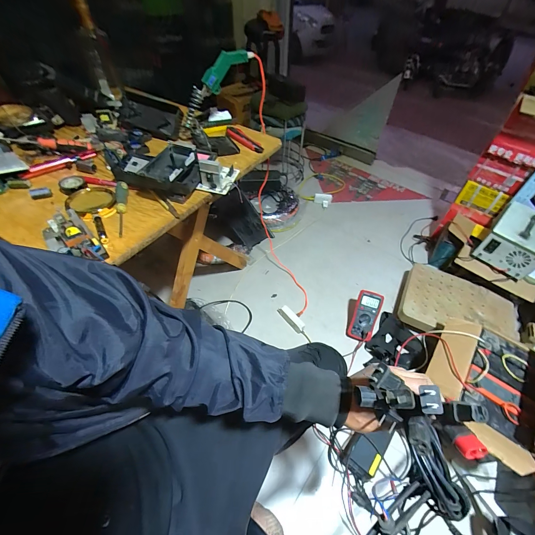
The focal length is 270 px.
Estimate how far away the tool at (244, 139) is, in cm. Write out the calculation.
Opposite edges: (226, 129), (263, 151)
Real size across the view ≈ 12.2 cm
Size in pixels = √((263 − 226)² + (151 − 129)²) = 43 px
Distance from the camera = focal length × real size ÷ size in pixels = 270 × 12.2 ÷ 43 = 76.6 cm
